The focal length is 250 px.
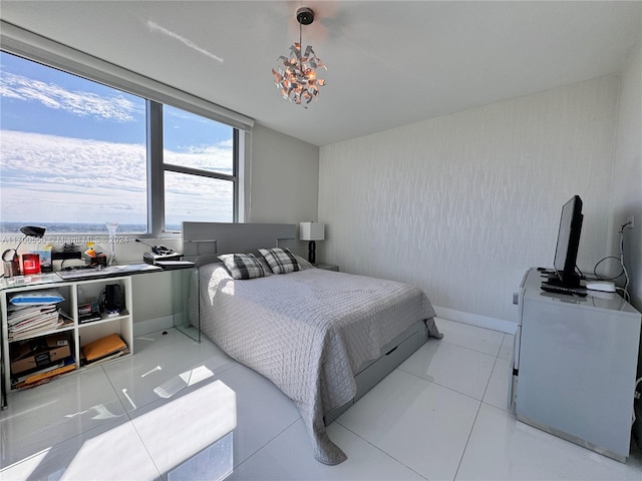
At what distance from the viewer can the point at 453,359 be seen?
87.8 inches

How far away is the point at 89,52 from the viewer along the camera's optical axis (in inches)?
78.2

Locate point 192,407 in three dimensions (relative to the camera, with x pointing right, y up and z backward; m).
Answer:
(-0.81, -1.04, -1.59)

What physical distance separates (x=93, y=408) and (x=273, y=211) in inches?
105

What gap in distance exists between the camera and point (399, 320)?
2068mm

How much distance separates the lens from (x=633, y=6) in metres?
1.49

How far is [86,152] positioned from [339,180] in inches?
117

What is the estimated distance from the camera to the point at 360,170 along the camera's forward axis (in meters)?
3.79

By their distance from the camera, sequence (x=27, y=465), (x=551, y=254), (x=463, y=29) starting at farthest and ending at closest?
1. (x=551, y=254)
2. (x=463, y=29)
3. (x=27, y=465)

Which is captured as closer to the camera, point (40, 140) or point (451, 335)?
point (40, 140)

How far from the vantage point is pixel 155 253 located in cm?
251

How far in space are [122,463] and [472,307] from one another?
3.20 metres

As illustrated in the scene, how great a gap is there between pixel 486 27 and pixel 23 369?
3.84m

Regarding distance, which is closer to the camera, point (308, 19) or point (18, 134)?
point (308, 19)

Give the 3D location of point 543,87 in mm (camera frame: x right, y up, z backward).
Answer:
(2092, 1440, -2398)

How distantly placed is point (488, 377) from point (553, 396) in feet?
1.93

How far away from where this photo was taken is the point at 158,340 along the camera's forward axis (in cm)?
246

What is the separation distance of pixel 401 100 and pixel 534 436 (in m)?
2.90

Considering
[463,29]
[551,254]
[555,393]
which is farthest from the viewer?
[551,254]

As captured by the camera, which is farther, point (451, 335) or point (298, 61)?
point (451, 335)

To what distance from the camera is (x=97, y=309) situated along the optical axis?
2143mm

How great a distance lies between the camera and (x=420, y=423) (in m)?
1.51

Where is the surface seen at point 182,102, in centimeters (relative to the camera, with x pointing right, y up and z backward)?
(-143, 142, -262)
